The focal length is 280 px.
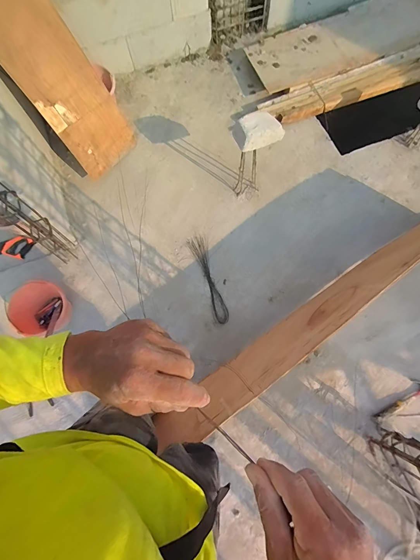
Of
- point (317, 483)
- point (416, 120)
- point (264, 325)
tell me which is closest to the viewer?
point (317, 483)

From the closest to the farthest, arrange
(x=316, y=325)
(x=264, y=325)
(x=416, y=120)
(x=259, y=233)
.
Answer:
(x=316, y=325) → (x=264, y=325) → (x=259, y=233) → (x=416, y=120)

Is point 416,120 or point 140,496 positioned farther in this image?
point 416,120

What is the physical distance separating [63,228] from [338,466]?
1.585 meters

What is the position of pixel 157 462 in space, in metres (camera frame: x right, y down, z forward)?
(-0.078, 0.274, 0.425)

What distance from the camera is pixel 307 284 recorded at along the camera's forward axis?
4.359 feet

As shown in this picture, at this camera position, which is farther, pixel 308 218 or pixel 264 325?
pixel 308 218

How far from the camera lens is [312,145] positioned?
5.161 ft

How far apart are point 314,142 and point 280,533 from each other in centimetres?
174.5

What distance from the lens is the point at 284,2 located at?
5.623ft

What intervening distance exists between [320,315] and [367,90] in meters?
1.418

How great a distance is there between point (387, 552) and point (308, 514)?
50.65 inches

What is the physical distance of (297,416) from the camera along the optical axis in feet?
3.876

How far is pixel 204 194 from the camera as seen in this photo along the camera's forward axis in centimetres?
150.6

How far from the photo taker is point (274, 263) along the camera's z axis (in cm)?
139.1

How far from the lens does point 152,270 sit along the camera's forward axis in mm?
1408

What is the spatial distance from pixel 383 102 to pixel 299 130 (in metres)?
0.530

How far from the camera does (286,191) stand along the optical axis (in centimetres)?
150.7

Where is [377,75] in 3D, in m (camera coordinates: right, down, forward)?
(0.960, -1.176, 1.630)

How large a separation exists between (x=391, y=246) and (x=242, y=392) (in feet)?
3.175

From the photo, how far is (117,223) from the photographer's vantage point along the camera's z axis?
1.557 m

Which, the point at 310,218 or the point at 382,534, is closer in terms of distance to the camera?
the point at 382,534

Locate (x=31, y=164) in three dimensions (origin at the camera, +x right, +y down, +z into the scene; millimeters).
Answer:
(-793, -511, 1258)
